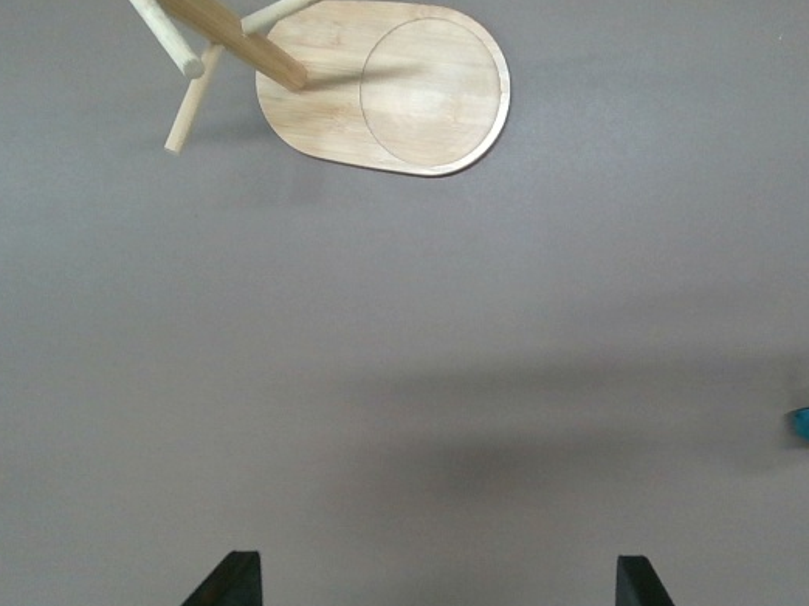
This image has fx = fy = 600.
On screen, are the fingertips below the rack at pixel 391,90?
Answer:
yes
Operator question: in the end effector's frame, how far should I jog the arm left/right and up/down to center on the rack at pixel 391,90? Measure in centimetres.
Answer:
left: 6.4, then up: 24.0
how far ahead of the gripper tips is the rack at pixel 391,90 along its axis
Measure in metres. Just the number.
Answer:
0.363
